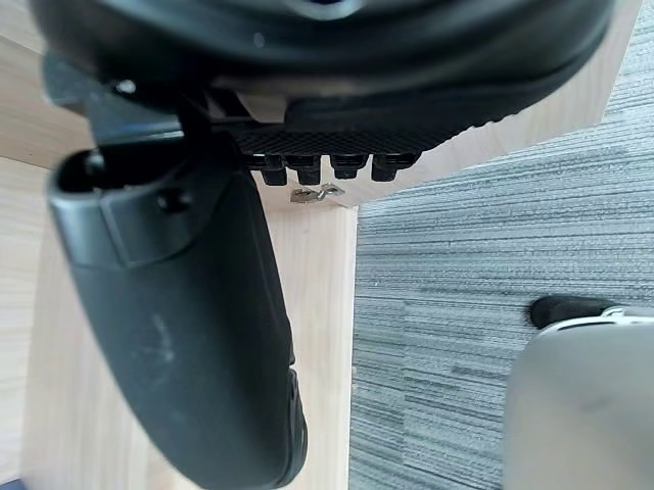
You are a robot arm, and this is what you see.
Q1. the camera and the point at (488, 357) more than 1 meter apart?
A) No B) Yes
A1. A) No

Q2. Guess how far the point at (555, 268) is from the lens.
A) 2.407 meters B) 0.879 meters C) 0.531 meters D) 1.454 meters
A2. C) 0.531 meters

Q3. how much behind the point at (591, 44) is the point at (631, 129)
A) 0.214 meters B) 0.434 meters
A3. B) 0.434 meters

